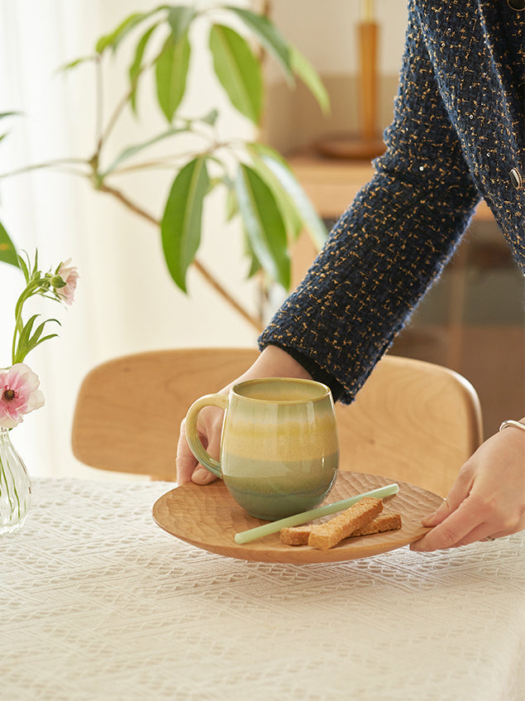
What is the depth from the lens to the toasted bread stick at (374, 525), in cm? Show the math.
Opposite edges: (350, 535), (401, 526)
Real span parallel to the image plane ≈ 4.0 cm
Apparent span = sqrt((401 - 350)^2 + (535 - 526)^2) = 52 px
Focal length ≈ 1630 px
Distance = focal length * real span / apparent span = 1630 * 4.0 / 52 = 125.4 cm
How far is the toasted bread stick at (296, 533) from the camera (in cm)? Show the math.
Opposite edges: (280, 531), (313, 527)
Real span parallel to the image plane ≈ 2.6 cm
Apparent span = sqrt((313 - 280)^2 + (531 - 527)^2) = 33 px
Distance = focal length * real span / apparent span = 1630 * 2.6 / 33 = 128.4 cm
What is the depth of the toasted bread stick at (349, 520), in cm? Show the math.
Opposite edges: (308, 545), (382, 503)
Real span parallel to the image plane ≈ 6.5 cm
Apparent span = sqrt((382 - 308)^2 + (545 - 503)^2) = 85 px
Distance = focal length * real span / apparent span = 1630 * 6.5 / 85 = 124.6 cm
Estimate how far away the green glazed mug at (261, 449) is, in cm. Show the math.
Opposite edges: (188, 447), (339, 448)
Real span parallel to the image plane ≈ 11.7 cm
Apparent span = sqrt((339 - 188)^2 + (448 - 447)^2) = 151 px
Distance = focal length * real span / apparent span = 1630 * 11.7 / 151 = 126.3 cm
